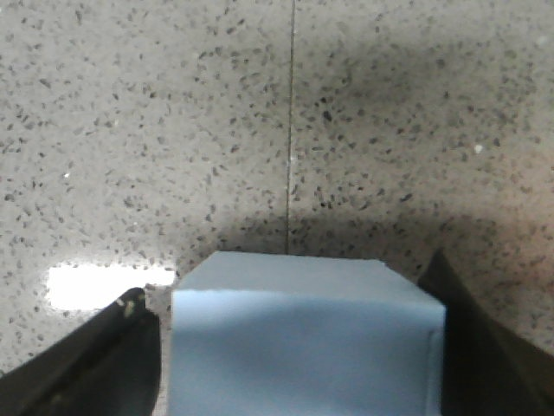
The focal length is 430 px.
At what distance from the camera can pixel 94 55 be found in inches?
5.98

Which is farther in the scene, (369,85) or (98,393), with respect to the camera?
(369,85)

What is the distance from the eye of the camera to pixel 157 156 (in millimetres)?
152

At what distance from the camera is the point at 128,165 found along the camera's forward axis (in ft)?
0.50

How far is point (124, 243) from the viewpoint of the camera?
151 mm

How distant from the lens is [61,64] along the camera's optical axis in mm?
152

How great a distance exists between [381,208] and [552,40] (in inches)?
3.39

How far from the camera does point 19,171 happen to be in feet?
0.50

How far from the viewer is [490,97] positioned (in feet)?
0.50

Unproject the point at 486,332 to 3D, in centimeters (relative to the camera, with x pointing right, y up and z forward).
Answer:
(4.2, -2.6, 8.4)

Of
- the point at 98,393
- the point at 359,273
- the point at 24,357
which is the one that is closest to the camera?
the point at 98,393

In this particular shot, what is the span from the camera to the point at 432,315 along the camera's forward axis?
94 mm

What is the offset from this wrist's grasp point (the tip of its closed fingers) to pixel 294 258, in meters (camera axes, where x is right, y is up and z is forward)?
(0.004, 0.011, 0.027)

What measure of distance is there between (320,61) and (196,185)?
63 mm

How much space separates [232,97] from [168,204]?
45 mm

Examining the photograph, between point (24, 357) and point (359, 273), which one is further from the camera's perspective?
point (24, 357)

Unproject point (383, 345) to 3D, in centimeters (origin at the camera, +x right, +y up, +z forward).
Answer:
(2.4, -3.2, 9.3)

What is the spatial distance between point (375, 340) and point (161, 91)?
0.11 meters

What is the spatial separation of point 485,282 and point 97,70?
15.7 centimetres

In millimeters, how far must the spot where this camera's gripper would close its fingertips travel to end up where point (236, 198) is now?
50

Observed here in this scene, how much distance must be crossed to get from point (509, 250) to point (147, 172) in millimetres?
132

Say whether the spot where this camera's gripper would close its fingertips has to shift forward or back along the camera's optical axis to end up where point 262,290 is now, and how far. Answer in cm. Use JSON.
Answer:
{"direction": "back", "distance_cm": 2.2}

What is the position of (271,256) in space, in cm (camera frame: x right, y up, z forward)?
(-0.1, -2.0, 14.7)

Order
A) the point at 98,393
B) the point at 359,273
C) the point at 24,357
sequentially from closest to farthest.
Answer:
1. the point at 98,393
2. the point at 359,273
3. the point at 24,357

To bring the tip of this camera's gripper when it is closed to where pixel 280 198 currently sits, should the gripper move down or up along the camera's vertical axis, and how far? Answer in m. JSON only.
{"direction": "up", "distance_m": 0.032}

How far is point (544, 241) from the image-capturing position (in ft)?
0.50

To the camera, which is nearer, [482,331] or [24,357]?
[482,331]
